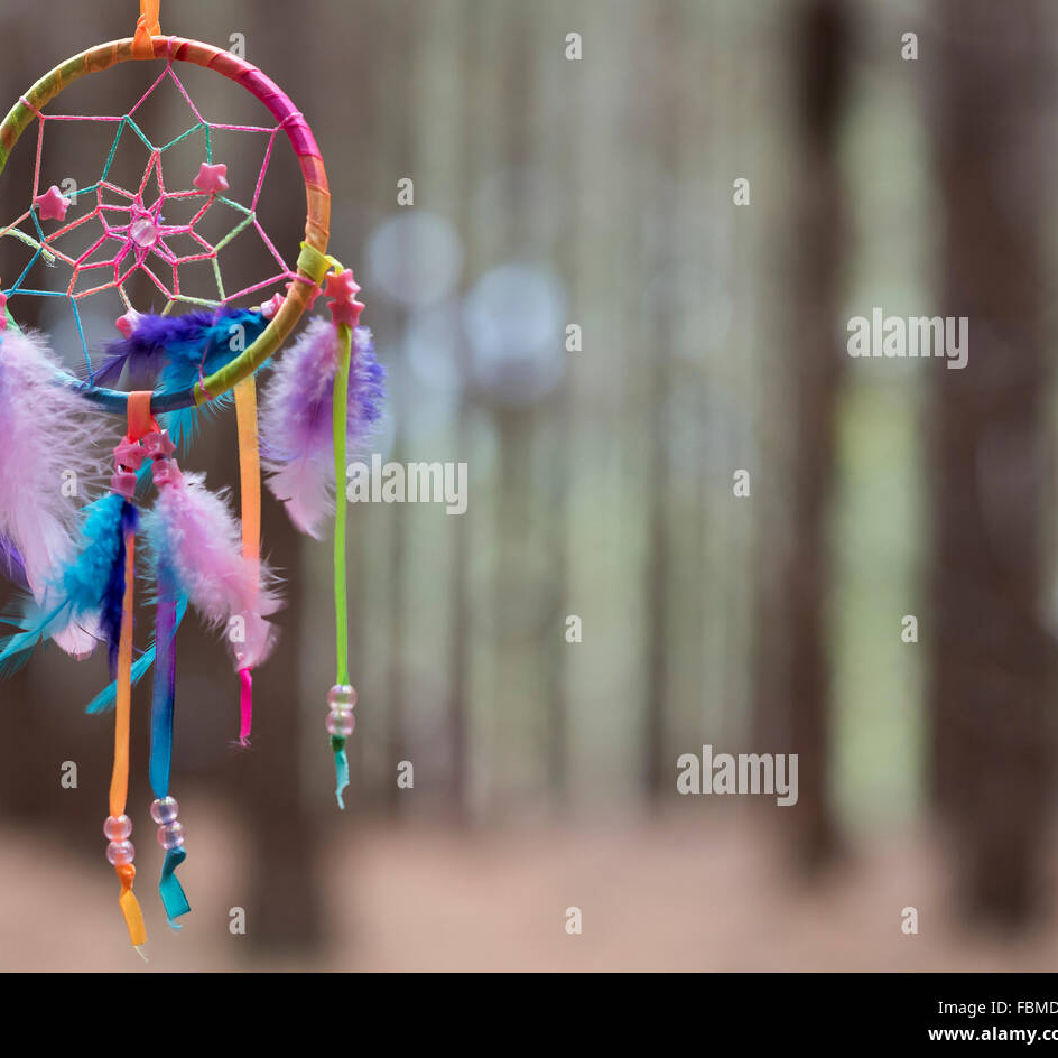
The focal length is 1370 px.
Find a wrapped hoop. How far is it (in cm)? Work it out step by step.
Position in the image: (303, 154)
Edge pixels: (48, 72), (296, 319)
Size in pixels = √((296 − 48)² + (319 − 72)²) = 350 px
True size ≈ 10.4 cm
Depth = focal length × true size / size in pixels = 1370 × 10.4 / 350 = 40.7 cm
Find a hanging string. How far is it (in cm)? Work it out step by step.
Position in the image: (247, 514)
Edge pixels: (247, 742), (252, 374)
Size in pixels = √((252 − 247)² + (742 − 374)²) = 368 px
True size ≈ 11.2 cm
Depth = focal length × true size / size in pixels = 1370 × 11.2 / 368 = 41.7 cm
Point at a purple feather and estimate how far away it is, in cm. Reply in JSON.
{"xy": [5, 457], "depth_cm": 40.0}
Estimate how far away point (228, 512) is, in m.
0.416
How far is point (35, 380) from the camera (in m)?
0.404
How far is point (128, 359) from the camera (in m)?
0.414
